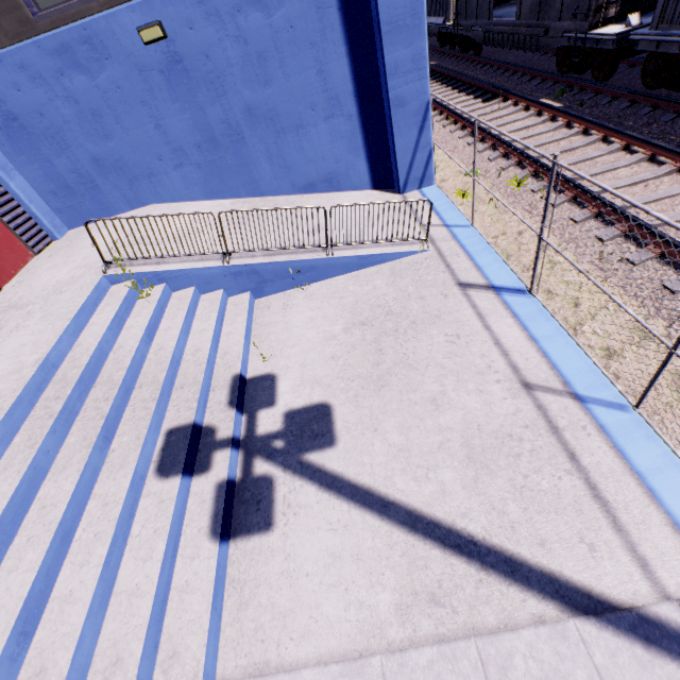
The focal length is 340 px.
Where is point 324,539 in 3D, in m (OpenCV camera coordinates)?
(-0.17, 2.23, 3.80)

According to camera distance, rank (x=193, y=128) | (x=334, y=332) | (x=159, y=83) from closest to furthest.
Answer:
1. (x=334, y=332)
2. (x=159, y=83)
3. (x=193, y=128)

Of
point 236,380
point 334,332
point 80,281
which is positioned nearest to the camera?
point 236,380

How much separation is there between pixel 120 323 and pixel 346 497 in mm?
4987

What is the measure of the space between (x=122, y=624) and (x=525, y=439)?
462cm

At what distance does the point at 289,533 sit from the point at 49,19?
1027 cm

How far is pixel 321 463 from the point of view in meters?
4.43

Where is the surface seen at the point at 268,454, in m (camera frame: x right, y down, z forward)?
(-1.00, 1.59, 4.73)

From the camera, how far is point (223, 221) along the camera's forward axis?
328 inches

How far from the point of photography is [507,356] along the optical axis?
4875 mm

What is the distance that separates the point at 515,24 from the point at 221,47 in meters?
12.7

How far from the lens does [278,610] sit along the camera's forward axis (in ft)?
11.3

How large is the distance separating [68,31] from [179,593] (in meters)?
10.1

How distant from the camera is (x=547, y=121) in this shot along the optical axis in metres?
10.1

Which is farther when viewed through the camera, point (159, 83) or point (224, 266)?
point (159, 83)

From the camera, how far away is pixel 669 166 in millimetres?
6836

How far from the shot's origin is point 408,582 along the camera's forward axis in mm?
3346

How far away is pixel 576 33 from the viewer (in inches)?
419

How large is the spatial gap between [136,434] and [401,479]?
355cm

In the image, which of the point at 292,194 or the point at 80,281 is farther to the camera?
the point at 292,194

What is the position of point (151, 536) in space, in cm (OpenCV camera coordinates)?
(-212, 220, 382)

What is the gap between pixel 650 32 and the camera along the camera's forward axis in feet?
28.3

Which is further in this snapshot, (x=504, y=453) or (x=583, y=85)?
(x=583, y=85)
